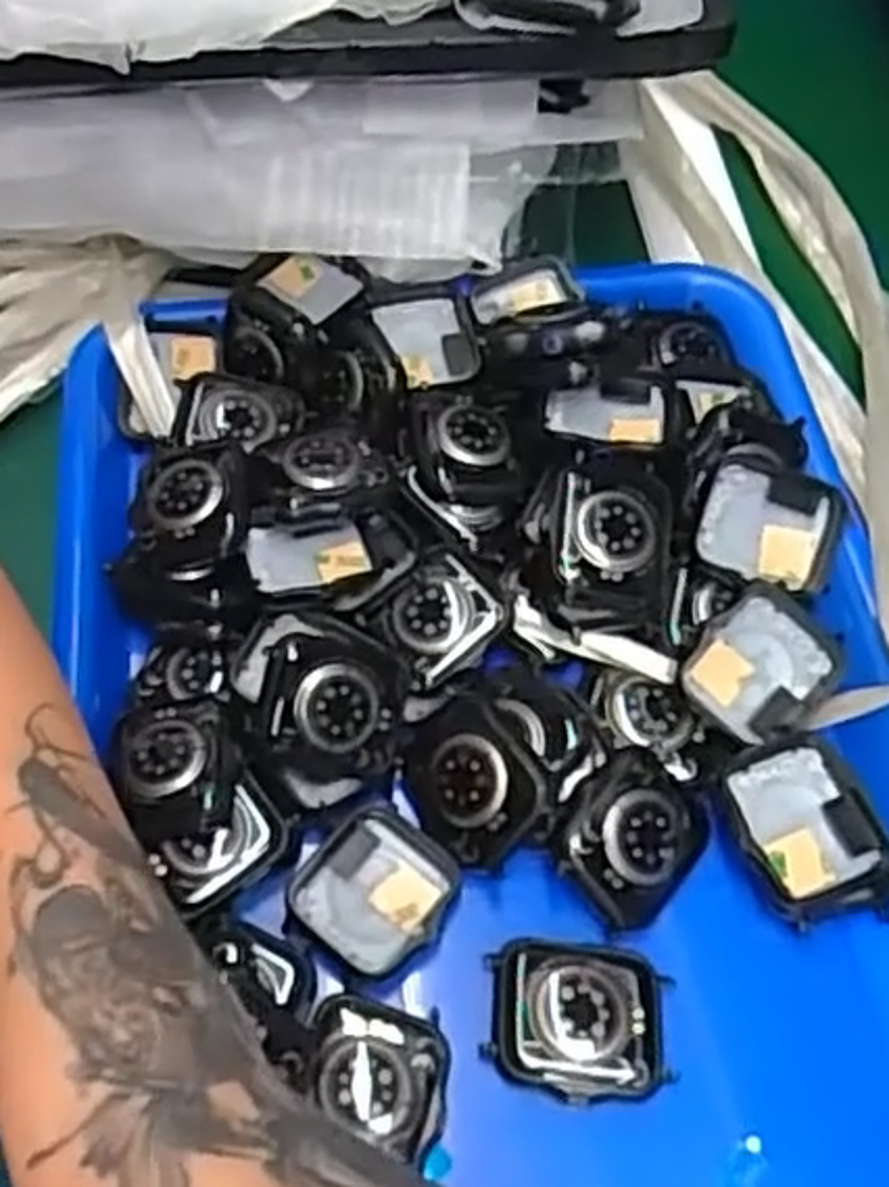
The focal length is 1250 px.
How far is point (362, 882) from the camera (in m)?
0.344
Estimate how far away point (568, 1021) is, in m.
0.324
